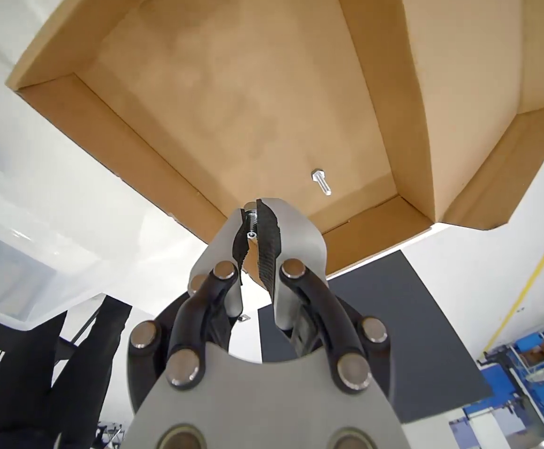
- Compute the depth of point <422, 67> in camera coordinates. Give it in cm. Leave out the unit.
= 13.8
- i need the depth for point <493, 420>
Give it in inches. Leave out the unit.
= 147.8
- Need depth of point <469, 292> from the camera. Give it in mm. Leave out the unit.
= 2275
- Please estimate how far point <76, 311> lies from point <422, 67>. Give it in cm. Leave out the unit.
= 202.7
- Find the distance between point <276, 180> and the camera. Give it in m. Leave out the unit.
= 0.258
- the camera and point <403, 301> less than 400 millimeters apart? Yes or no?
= no
